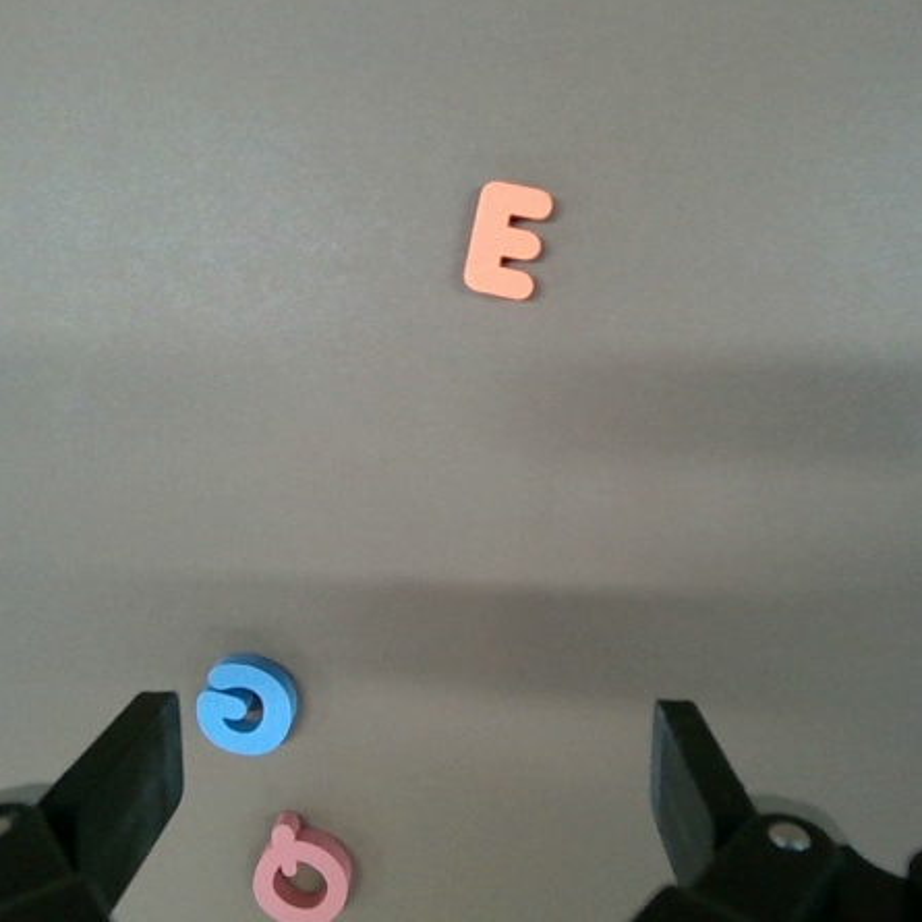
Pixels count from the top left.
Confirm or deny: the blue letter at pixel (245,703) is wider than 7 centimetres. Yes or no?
No.
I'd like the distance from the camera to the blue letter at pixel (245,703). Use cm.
26.0 centimetres.
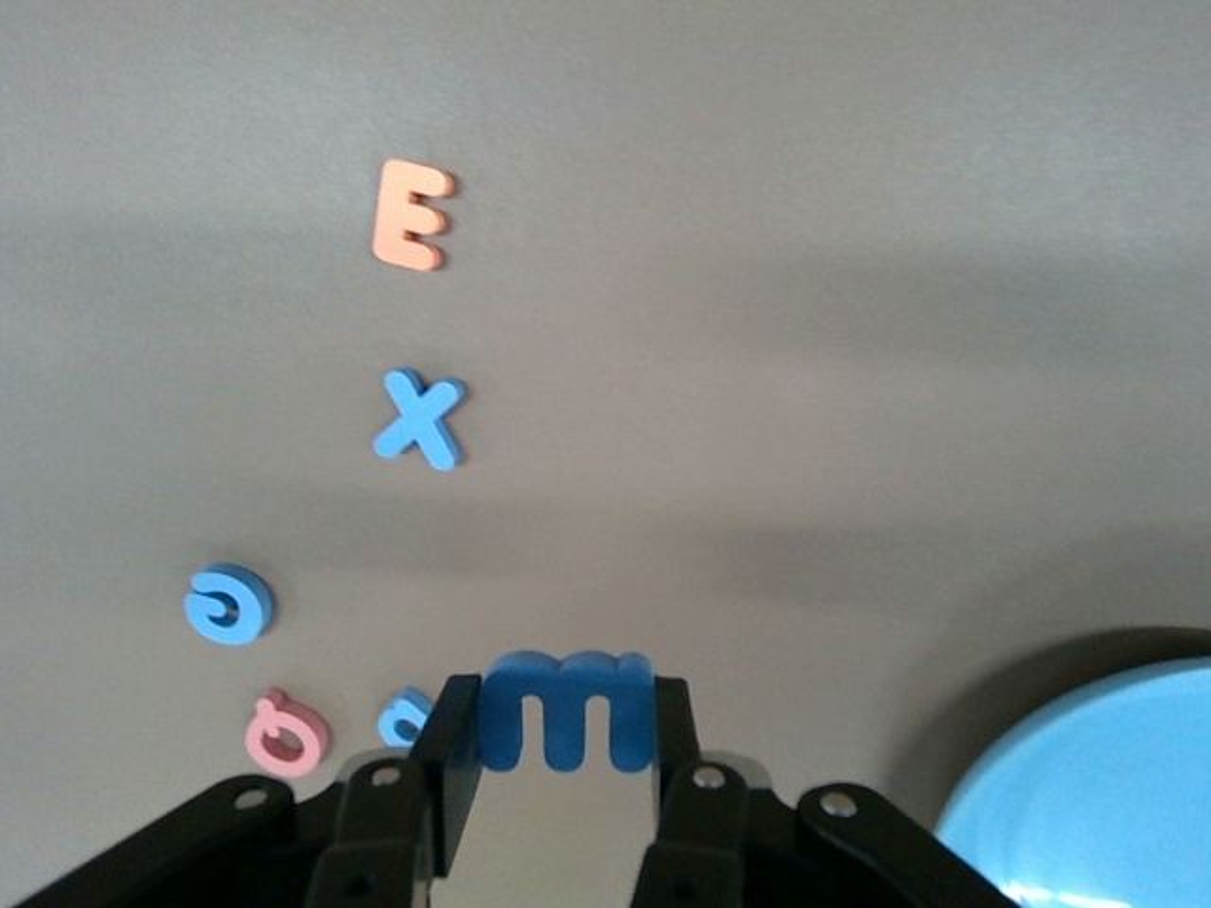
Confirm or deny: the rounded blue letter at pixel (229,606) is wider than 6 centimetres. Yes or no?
No.
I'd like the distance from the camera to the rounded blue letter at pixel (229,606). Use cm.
28.7 centimetres.
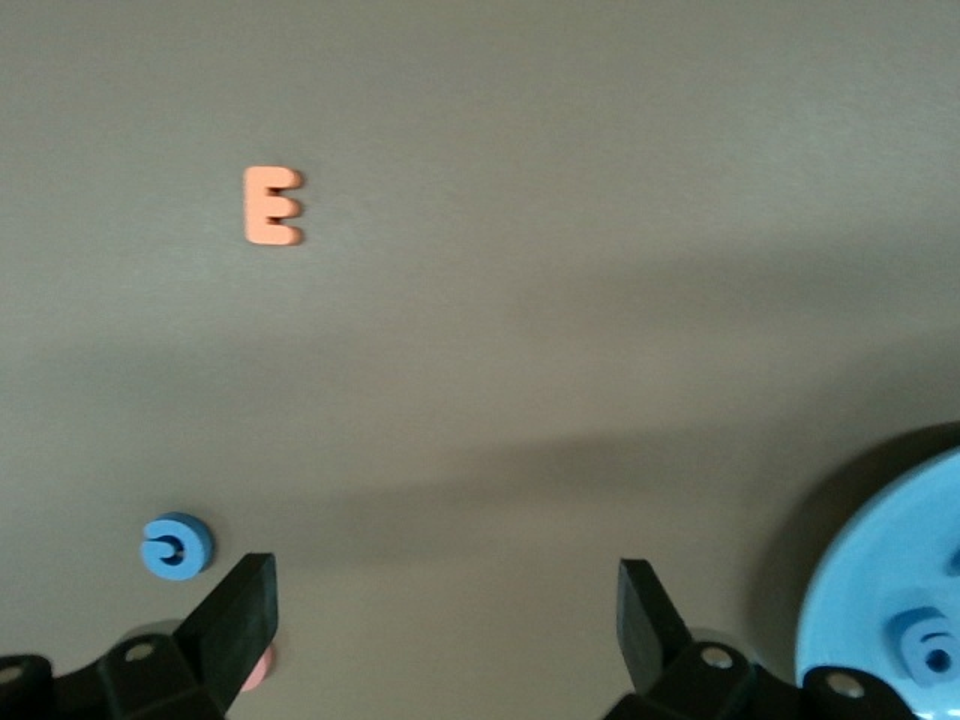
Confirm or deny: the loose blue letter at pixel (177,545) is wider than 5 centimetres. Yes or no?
No.
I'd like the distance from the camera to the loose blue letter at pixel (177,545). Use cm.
27.8 centimetres.
